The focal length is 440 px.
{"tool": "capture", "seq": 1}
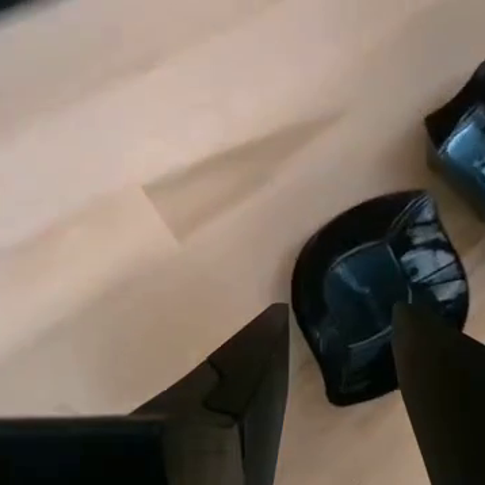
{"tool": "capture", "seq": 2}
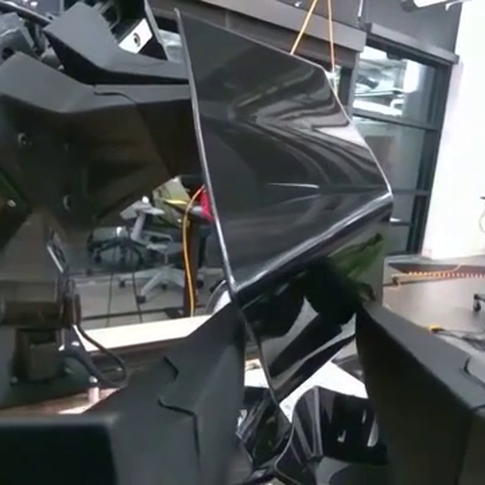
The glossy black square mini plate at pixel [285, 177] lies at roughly 11 centimetres from the camera.
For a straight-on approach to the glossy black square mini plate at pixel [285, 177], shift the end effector 1 centimetre left and 3 centimetres up.
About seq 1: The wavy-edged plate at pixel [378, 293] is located 10 centimetres from the end effector's fingertips.
